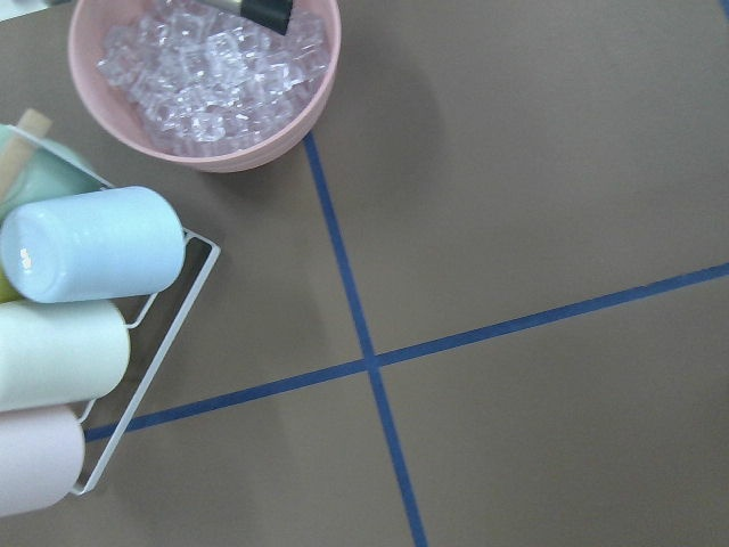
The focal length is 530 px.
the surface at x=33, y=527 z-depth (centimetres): 43
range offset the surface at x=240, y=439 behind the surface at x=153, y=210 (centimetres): 9
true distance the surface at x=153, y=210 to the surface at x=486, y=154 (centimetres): 27
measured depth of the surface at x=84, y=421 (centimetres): 44
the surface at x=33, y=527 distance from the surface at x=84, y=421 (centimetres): 9
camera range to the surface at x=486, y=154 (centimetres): 44
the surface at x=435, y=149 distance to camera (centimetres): 45
